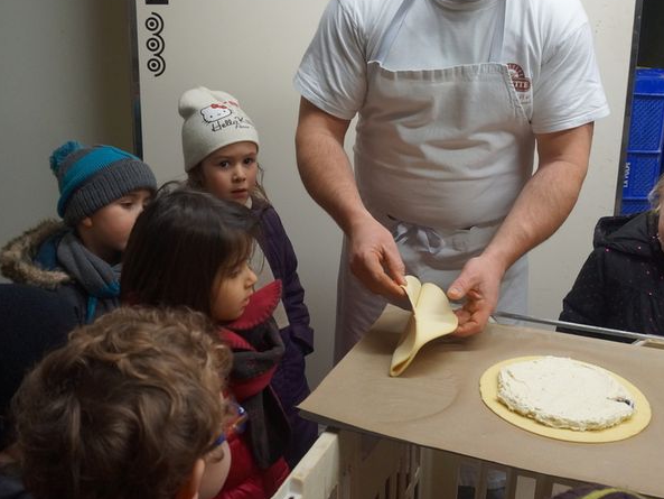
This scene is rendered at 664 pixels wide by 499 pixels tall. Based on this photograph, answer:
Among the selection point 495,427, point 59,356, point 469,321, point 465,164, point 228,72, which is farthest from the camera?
point 228,72

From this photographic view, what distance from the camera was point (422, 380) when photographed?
1.08 m

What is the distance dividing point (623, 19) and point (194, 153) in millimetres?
1189

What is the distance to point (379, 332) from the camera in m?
1.21

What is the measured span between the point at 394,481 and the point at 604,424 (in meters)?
0.33

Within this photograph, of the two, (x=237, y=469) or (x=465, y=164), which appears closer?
(x=237, y=469)

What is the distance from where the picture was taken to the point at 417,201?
148 centimetres

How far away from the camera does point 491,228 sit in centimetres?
151

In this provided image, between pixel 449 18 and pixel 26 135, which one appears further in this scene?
pixel 26 135

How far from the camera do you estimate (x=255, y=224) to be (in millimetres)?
1194

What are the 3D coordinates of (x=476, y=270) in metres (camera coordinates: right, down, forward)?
(0.24, 0.03, 1.22)

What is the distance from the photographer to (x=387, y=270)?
1.24 metres

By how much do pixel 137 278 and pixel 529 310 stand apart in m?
1.35

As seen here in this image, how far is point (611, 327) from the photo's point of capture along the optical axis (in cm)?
157

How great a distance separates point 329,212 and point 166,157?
755 mm

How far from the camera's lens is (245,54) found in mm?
1960

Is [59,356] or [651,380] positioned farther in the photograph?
[651,380]

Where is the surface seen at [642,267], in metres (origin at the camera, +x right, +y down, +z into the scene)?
(0.64, 0.04, 1.54)

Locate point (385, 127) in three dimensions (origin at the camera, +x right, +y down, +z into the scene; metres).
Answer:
(0.11, -0.24, 1.46)

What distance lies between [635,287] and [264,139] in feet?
3.35

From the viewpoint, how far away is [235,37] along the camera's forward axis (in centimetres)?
194

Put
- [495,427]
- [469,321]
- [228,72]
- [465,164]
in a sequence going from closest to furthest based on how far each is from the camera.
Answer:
[495,427] < [469,321] < [465,164] < [228,72]

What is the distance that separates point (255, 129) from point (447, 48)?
0.61m
